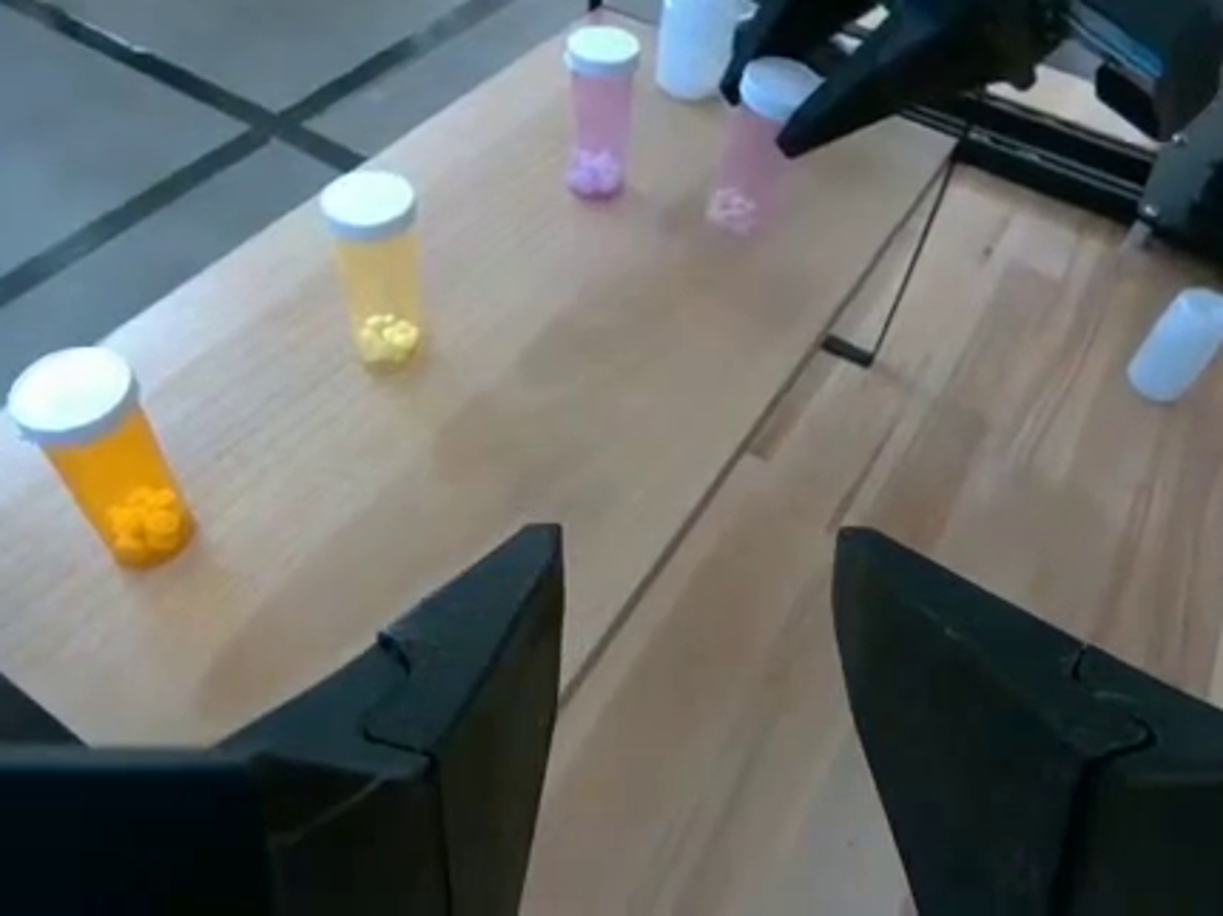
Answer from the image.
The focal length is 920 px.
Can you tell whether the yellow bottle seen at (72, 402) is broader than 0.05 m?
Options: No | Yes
No
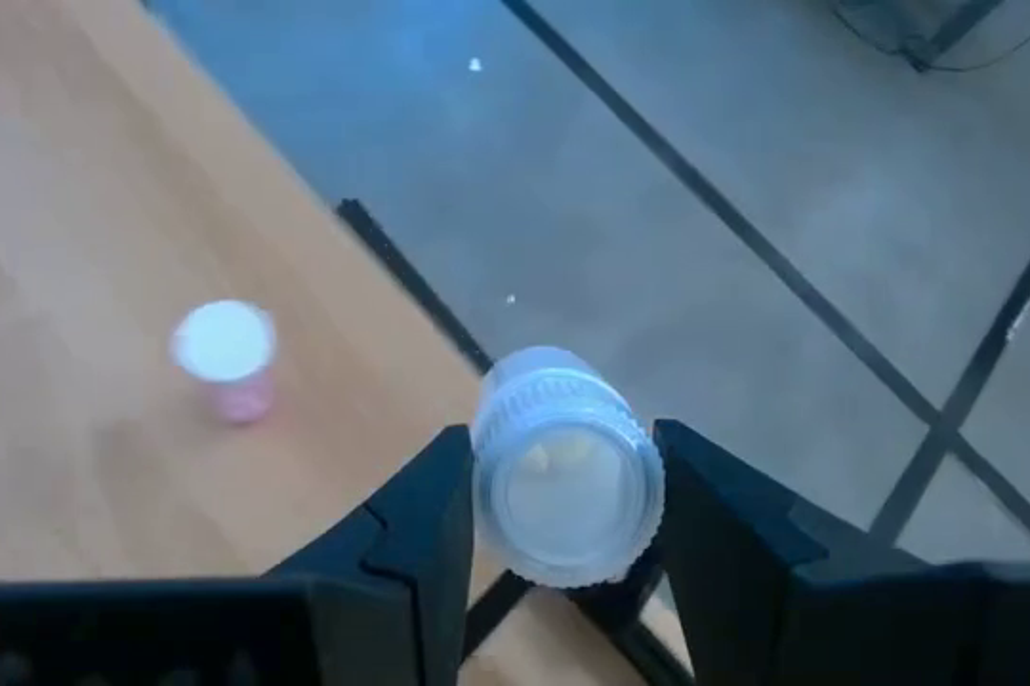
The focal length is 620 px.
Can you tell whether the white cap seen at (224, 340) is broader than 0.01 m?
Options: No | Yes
Yes
